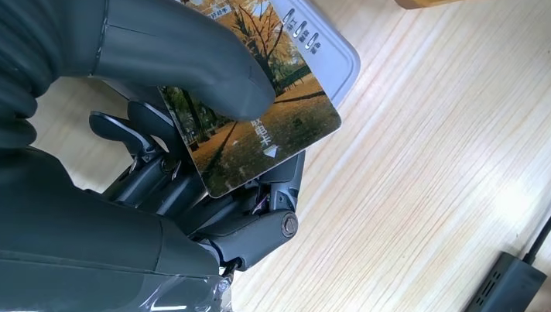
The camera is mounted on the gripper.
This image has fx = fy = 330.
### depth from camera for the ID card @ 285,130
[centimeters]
about 12.9 cm

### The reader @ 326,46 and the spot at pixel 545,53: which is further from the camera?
the spot at pixel 545,53

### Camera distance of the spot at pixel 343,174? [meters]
about 0.222 m

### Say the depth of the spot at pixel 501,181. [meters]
about 0.271 m

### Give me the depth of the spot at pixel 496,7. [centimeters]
about 22.7 cm

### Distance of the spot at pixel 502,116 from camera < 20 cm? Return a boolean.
false

